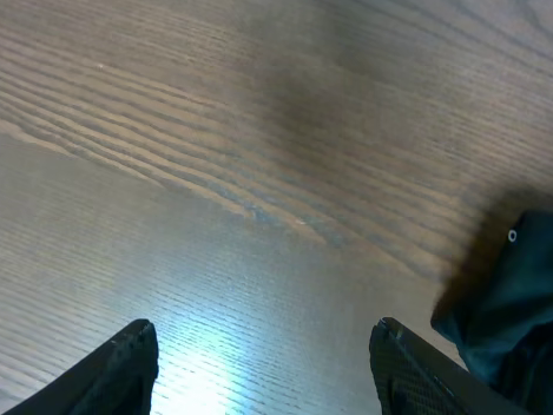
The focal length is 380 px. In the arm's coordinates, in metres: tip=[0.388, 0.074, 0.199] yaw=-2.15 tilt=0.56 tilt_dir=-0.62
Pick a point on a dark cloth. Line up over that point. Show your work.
Dark cloth: pixel (544, 331)
Where the gripper would land: (258, 273)
Offset right in the image ≈ 0.207 m
Offset up in the image ≈ -0.039 m
Image right, in the arm's axes = (cos(yaw), sin(yaw)) = (cos(-2.15), sin(-2.15)) = (-0.547, -0.837)
Image up, in the arm's axes = (-sin(yaw), cos(yaw)) = (0.837, -0.547)
Move = offset right × image right + offset up × image up = 0.207 × (-0.547, -0.837) + (-0.039) × (0.837, -0.547) = (-0.146, -0.152) m
New position = tip + move = (0.388, 0.074) + (-0.146, -0.152) = (0.242, -0.078) m
Length of the move = √((-0.146)² + (-0.152)²) = 0.211 m
Already lined up (within 0.02 m)? 0.211 ≥ 0.02, so no
